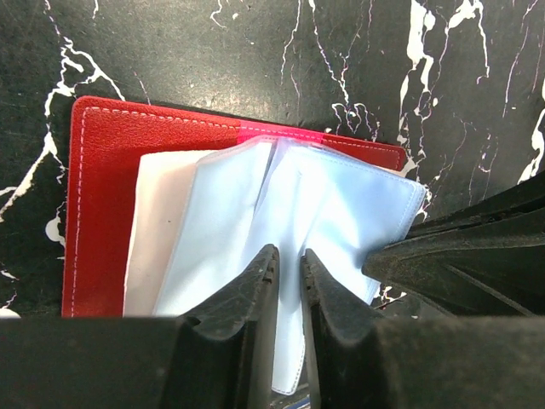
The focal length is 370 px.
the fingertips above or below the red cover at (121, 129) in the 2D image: below
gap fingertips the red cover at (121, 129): 7.6 cm
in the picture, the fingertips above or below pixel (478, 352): above
